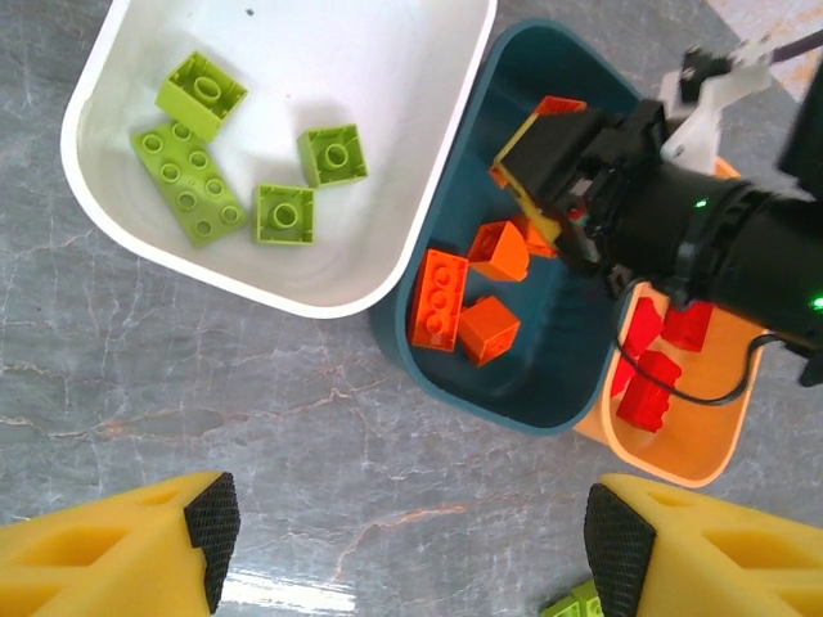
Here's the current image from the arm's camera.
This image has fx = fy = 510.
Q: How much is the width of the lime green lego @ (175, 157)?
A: Approximately 3.1 cm
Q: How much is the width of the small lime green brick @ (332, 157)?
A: Approximately 3.5 cm
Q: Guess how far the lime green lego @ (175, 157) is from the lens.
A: Approximately 26.3 cm
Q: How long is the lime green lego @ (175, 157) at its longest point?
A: Approximately 6.3 cm
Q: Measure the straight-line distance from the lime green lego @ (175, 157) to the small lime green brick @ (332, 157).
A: Approximately 8.4 cm
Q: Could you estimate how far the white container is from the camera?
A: Approximately 32.3 cm
